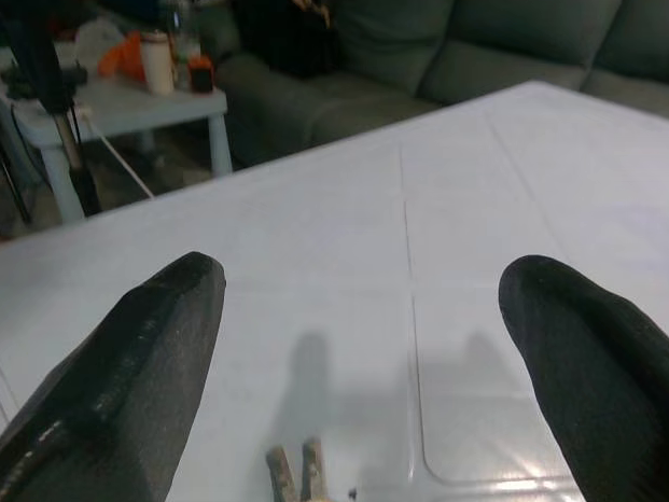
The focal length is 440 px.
Prompt: Estimate the true distance between pixel x=153, y=402 and pixel x=258, y=436.
1: 2.5 cm
2: 11.4 cm
3: 5.3 cm
Response: 2

Prompt: what depth is pixel x=14, y=87 at
1: 273.4 cm
2: 104.2 cm
3: 168.7 cm
Response: 2

Prompt: Is pixel x=89, y=117 at a shallower depth than pixel x=258, y=436?
1: Yes
2: No
Response: 2

Prompt: What's the front-to-back distance from pixel x=120, y=248 to pixel x=422, y=167, relative to the camera?
1: 129.6 cm
2: 12.8 cm
3: 27.6 cm
4: 59.8 cm
Response: 2

